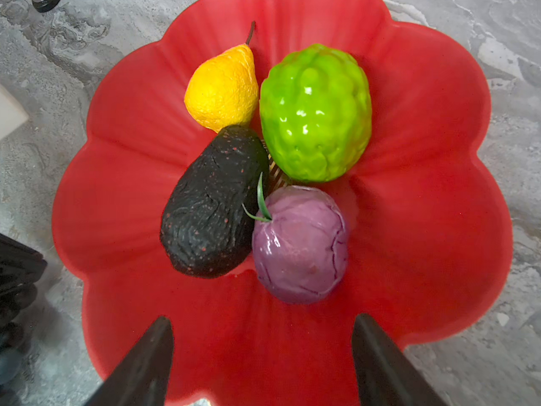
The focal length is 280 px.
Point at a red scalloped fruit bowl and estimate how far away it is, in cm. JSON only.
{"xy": [420, 184], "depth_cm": 15.5}
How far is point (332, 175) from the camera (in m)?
0.164
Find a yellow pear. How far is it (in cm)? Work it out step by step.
Location: (223, 92)
Opposite edges: (184, 99), (257, 81)
Size in the image = sqrt((257 - 184)^2 + (99 - 81)^2) = 75 px
Real size: about 5.1 cm
Depth = focal length * real size / size in the image = 280 * 5.1 / 75 = 19.0 cm
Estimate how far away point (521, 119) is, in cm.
18.2
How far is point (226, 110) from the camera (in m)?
0.188
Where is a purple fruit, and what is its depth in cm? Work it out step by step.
Location: (300, 245)
Opposite edges: (252, 236), (348, 249)
Size in the image = sqrt((348 - 252)^2 + (249 - 236)^2) = 97 px
Real size: about 4.7 cm
Depth = focal length * real size / size in the image = 280 * 4.7 / 97 = 13.6 cm
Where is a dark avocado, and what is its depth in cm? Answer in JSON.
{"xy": [213, 206], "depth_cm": 14.9}
